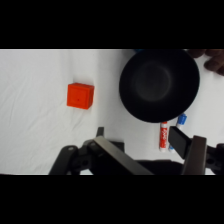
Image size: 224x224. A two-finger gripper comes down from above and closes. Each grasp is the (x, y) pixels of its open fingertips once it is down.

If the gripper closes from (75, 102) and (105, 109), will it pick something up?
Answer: No

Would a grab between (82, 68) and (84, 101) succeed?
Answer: No

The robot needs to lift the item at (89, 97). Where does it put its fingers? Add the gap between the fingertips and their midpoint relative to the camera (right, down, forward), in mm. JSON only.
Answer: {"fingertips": [[70, 82], [92, 107]], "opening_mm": 89, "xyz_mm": [-83, -50, 332]}

